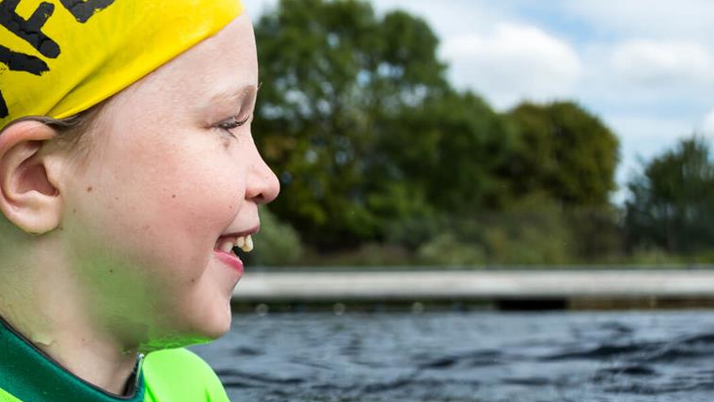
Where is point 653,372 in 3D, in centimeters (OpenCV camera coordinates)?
(139, 80, 464)

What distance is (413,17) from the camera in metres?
44.8

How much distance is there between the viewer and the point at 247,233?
180cm

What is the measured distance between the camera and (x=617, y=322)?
26.8ft

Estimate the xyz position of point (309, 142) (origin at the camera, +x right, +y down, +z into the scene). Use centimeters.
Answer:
(-198, -243, 4199)

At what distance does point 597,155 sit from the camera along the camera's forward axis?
54145 mm

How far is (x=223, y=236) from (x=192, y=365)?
2.86 ft

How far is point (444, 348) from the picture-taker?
20.1ft

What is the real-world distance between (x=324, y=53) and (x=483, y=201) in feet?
33.5

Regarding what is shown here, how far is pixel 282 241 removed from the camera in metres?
23.9

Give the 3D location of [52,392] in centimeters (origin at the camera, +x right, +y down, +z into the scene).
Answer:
(-50, 32, 168)

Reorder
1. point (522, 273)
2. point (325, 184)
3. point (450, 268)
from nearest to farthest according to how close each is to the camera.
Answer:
point (522, 273), point (450, 268), point (325, 184)

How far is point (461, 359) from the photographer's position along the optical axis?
5.53 m

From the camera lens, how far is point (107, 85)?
5.45 feet

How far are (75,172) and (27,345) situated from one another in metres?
0.29

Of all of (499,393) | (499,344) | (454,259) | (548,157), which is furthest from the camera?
(548,157)

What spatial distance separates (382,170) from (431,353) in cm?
3752

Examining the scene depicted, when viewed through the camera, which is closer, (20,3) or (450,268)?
(20,3)

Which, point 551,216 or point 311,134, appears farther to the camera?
point 311,134

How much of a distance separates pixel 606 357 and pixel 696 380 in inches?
47.8

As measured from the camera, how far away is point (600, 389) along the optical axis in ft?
13.5

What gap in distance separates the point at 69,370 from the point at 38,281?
6.3 inches

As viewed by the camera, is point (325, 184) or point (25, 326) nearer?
point (25, 326)
